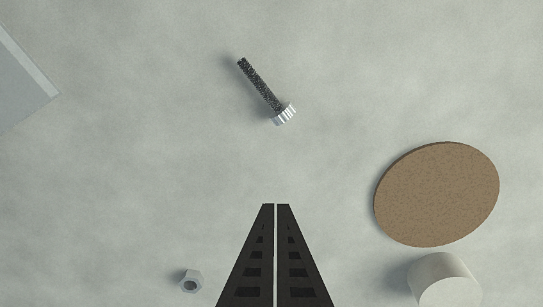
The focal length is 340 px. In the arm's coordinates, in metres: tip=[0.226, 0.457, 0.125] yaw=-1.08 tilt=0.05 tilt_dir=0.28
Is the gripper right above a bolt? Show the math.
Bolt: at (279, 109)
Spot straight below the gripper: (274, 106)
Offset right in the picture: about 0.004 m
Offset up in the picture: about -0.002 m
Picture right, in the arm's axes = (cos(yaw), sin(yaw)) = (cos(-1.08), sin(-1.08)) = (0.471, -0.882)
Picture up, in the arm's axes = (-sin(yaw), cos(yaw)) = (0.882, 0.471)
Move = offset right * picture right + offset up * picture up = 0.004 * (0.471, -0.882) + (-0.002) * (0.882, 0.471) = (0.000, -0.004) m
New position = tip + move = (0.226, 0.457) + (0.000, -0.004) = (0.226, 0.453) m
Distance to move = sqrt(0.000^2 + (-0.004)^2) = 0.004 m
Lined up (within 0.02 m)? 0.004 < 0.02, so yes
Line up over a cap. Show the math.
Cap: at (443, 282)
Spot straight below the gripper: (274, 106)
Offset right in the picture: about 0.140 m
Offset up in the picture: about -0.145 m
Picture right, in the arm's axes = (cos(yaw), sin(yaw)) = (cos(-1.08), sin(-1.08)) = (0.471, -0.882)
Picture up, in the arm's axes = (-sin(yaw), cos(yaw)) = (0.882, 0.471)
Move = offset right * picture right + offset up * picture up = 0.140 * (0.471, -0.882) + (-0.145) * (0.882, 0.471) = (-0.062, -0.192) m
New position = tip + move = (0.226, 0.457) + (-0.062, -0.192) = (0.164, 0.265) m
Distance to move = sqrt((-0.062)^2 + (-0.192)^2) = 0.202 m
Already lined up (within 0.02 m)? 0.202 >= 0.02, so no
